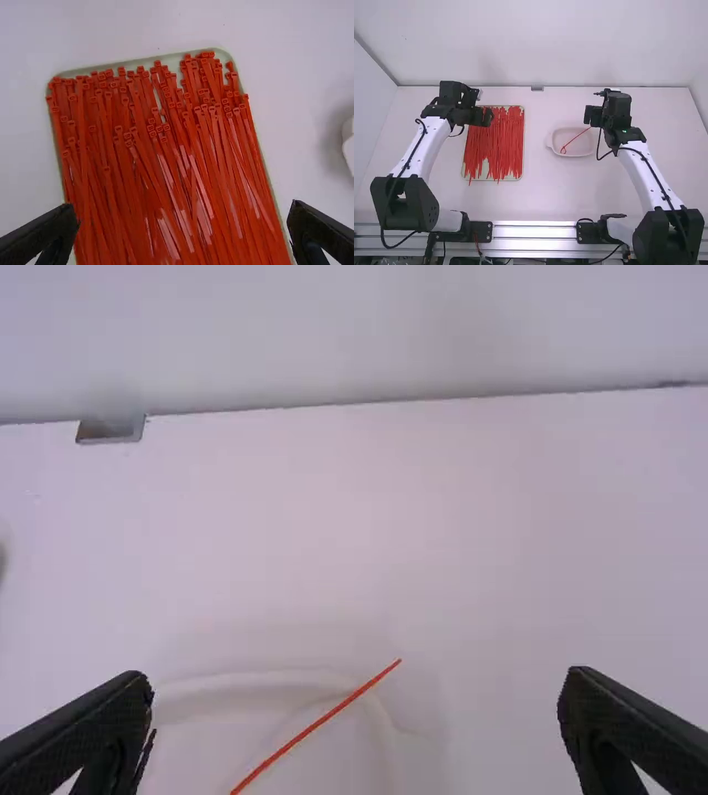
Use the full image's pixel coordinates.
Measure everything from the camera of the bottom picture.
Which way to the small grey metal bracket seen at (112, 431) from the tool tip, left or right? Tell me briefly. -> Left.
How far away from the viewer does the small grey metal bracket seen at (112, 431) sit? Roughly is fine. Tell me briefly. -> Roughly 17 inches from the viewpoint.
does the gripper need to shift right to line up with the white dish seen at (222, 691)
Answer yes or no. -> No.
